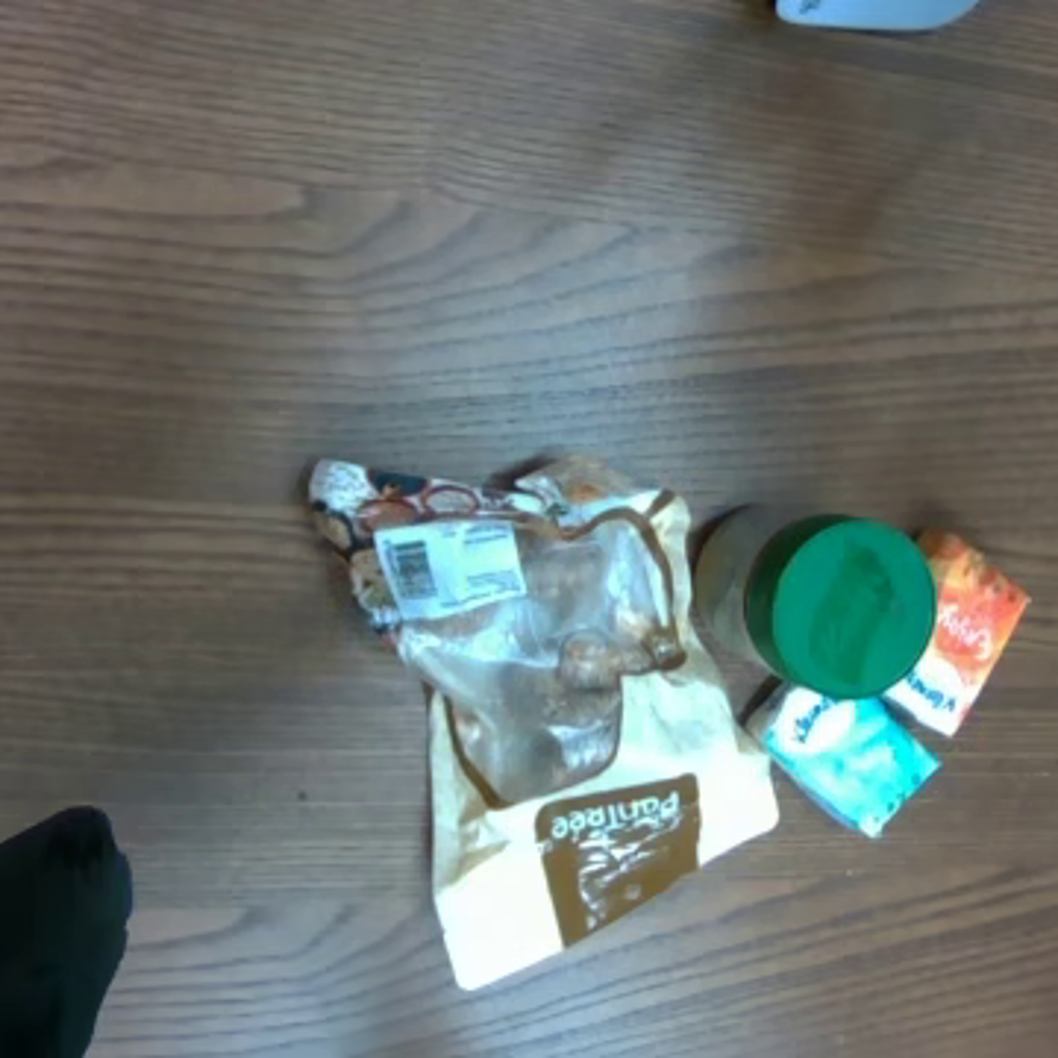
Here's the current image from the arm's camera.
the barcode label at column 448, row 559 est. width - 4.7 cm
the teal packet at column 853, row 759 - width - 4.9 cm
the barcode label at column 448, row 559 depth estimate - 34.6 cm
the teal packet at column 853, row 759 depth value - 40.8 cm
